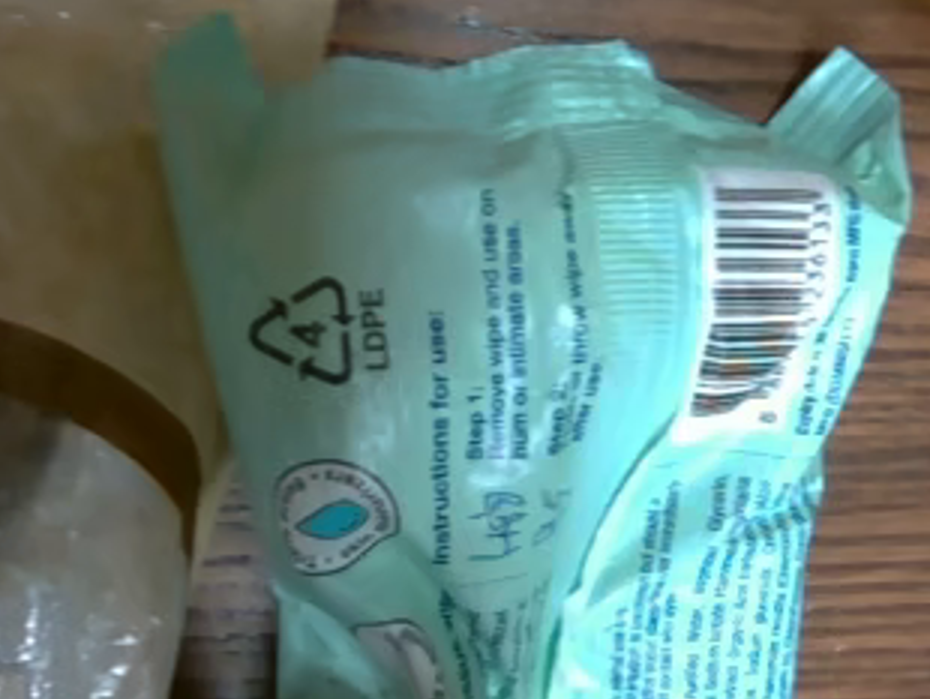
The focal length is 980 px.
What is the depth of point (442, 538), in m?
0.09
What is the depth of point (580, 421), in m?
0.09
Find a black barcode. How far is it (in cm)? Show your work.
Location: (772, 211)
Opposite edges: (757, 397), (776, 175)
Span in pixels = √((776 - 757)² + (397 - 175)²) = 223 px
Physical span ≈ 2.2 cm
Distance = focal length × physical span / span in pixels = 980 × 2.2 / 223 = 9.7 cm
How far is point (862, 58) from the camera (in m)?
0.11
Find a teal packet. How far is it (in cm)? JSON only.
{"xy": [538, 274], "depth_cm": 8.8}
